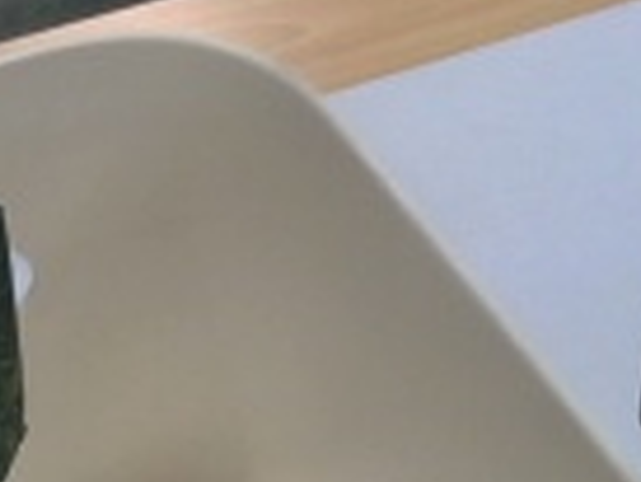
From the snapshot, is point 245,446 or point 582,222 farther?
point 582,222

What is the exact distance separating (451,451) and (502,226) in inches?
7.44

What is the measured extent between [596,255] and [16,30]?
49.35 inches

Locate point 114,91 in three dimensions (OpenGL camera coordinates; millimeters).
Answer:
(-34, 25, -172)

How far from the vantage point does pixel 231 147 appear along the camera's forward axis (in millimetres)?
174

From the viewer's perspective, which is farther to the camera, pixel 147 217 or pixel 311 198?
pixel 147 217

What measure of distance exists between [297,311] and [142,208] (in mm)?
34

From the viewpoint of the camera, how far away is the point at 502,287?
0.326 meters

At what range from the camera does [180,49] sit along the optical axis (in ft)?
0.545

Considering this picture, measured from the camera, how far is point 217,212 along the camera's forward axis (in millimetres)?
186

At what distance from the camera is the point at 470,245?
33.7cm

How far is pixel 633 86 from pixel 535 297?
11.0 cm

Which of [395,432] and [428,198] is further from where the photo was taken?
[428,198]

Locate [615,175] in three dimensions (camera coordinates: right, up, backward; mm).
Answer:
(101, 21, -359)

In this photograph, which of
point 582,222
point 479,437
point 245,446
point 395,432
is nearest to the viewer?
point 479,437

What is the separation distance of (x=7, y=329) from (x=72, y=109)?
75 mm

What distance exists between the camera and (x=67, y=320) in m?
0.205

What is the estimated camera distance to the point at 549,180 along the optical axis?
35.7 centimetres

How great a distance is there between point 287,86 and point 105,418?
0.104 m

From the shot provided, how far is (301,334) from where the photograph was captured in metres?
0.194

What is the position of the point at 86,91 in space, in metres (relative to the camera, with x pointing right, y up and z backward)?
(-0.039, 0.024, -0.171)

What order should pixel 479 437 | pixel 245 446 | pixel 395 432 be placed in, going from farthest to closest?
1. pixel 245 446
2. pixel 395 432
3. pixel 479 437

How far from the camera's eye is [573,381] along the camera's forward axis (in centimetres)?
30.4
